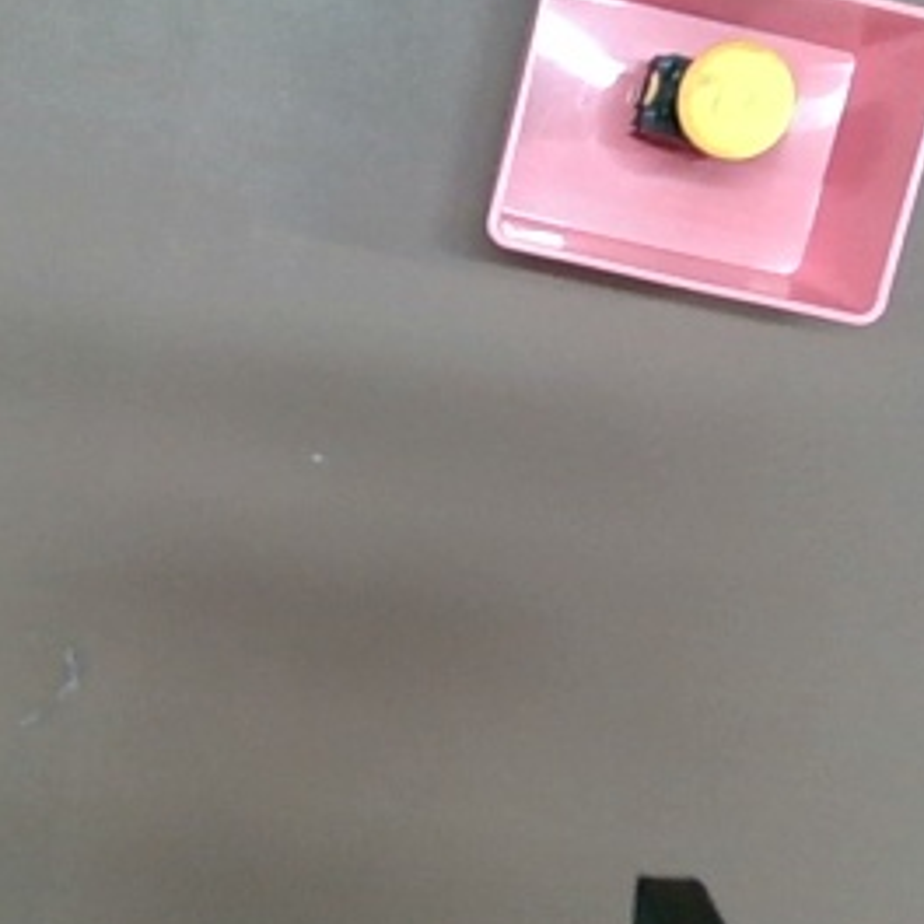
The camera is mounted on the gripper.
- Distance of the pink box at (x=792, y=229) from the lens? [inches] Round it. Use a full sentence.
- Along the camera's viewing axis, the pink box at (x=792, y=229) is 21in out.
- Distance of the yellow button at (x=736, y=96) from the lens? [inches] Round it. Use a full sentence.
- Along the camera's viewing axis, the yellow button at (x=736, y=96) is 18in out.
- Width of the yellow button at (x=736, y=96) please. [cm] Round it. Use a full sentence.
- The real-world width of the yellow button at (x=736, y=96) is close to 4cm.
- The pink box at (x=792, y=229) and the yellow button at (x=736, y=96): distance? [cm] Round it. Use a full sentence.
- The segment joining the pink box at (x=792, y=229) and the yellow button at (x=736, y=96) has a length of 11cm.
